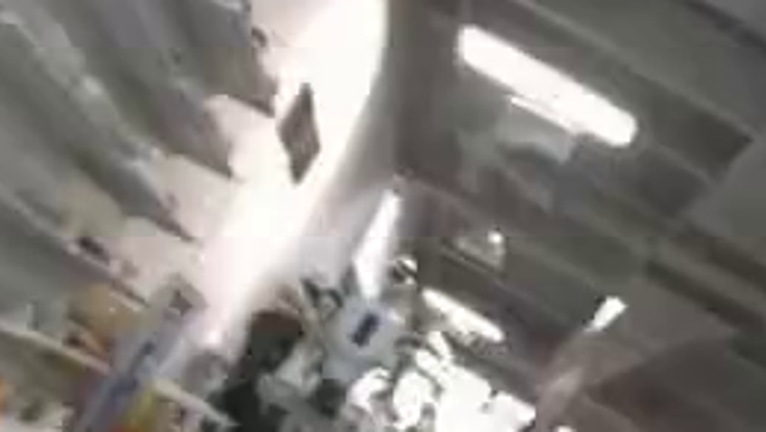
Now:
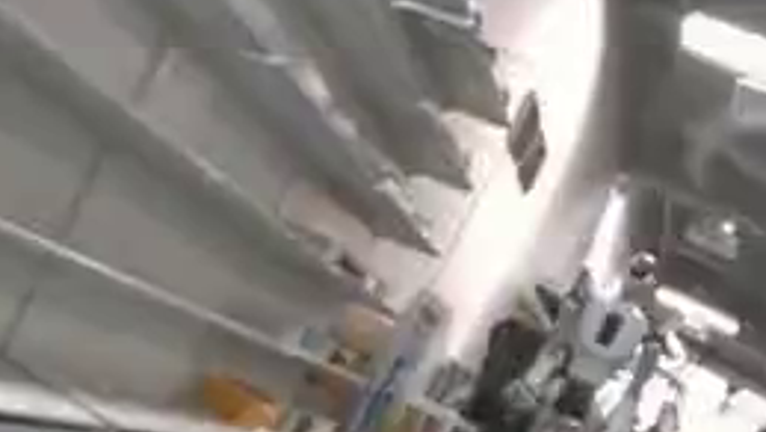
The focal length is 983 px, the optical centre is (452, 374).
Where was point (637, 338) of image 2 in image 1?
[392, 341]
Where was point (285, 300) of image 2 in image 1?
[13, 276]
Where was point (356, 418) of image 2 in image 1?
[94, 405]
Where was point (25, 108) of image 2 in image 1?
out of view
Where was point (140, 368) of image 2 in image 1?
out of view
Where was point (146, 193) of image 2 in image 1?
out of view
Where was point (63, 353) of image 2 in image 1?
out of view
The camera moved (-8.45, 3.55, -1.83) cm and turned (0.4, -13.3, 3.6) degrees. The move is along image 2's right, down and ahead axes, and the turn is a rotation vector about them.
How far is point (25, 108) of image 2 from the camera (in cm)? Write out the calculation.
In image 1: out of view, so can't triangulate
Estimated depth ≈ 201.7 cm
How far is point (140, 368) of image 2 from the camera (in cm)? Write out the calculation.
In image 1: out of view, so can't triangulate
Estimated depth ≈ 289.4 cm
